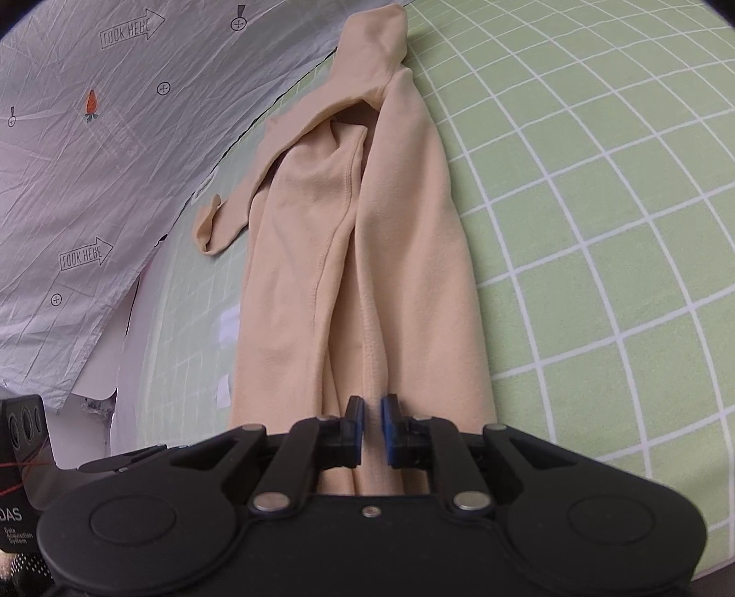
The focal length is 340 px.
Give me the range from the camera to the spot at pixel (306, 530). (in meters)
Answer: 0.048 m.
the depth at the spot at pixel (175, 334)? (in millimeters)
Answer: 408 mm.
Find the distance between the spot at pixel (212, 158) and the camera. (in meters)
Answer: 0.582 m.
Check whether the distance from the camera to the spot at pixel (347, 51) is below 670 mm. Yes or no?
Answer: Yes.
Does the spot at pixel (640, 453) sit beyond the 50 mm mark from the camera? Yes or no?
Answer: Yes.
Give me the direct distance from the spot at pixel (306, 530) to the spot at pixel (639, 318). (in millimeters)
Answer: 146 mm.
